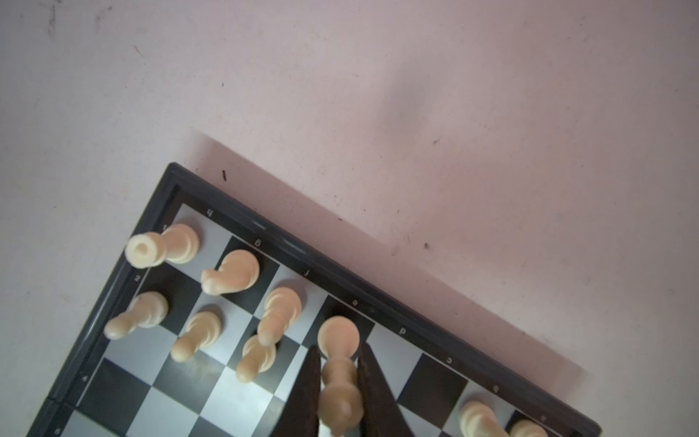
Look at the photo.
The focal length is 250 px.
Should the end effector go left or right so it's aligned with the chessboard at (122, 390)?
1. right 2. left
2
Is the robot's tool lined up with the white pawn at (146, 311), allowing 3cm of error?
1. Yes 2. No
2
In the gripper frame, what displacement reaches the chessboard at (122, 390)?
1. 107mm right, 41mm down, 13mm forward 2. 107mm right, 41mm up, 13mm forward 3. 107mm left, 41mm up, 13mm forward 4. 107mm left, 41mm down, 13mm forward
4
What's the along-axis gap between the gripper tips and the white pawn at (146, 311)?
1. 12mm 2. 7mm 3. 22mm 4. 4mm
3
